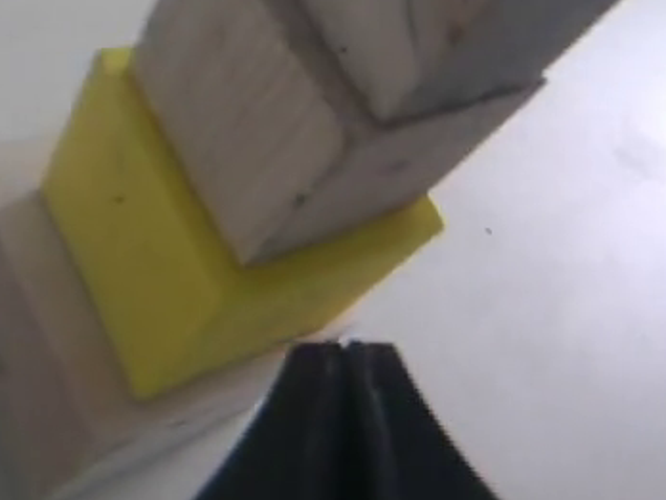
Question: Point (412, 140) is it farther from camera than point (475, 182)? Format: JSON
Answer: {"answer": false}

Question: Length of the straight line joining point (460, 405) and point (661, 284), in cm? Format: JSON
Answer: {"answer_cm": 13.6}

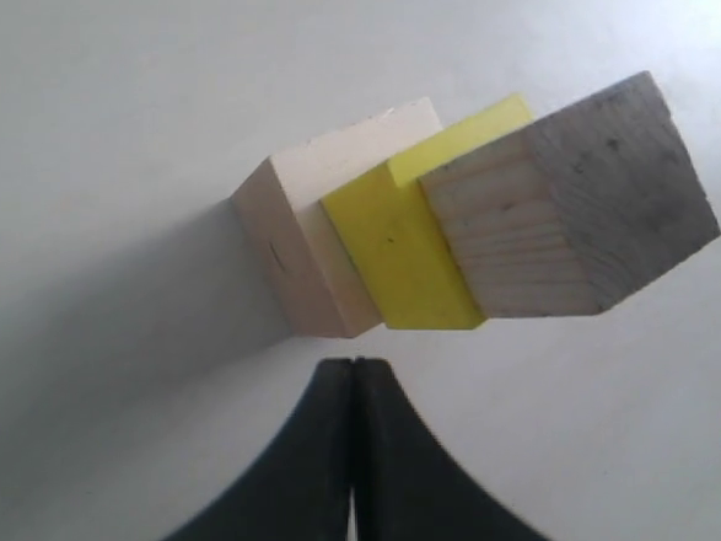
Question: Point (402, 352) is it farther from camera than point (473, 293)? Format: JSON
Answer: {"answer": true}

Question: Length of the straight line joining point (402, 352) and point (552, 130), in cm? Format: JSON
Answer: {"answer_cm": 20.7}

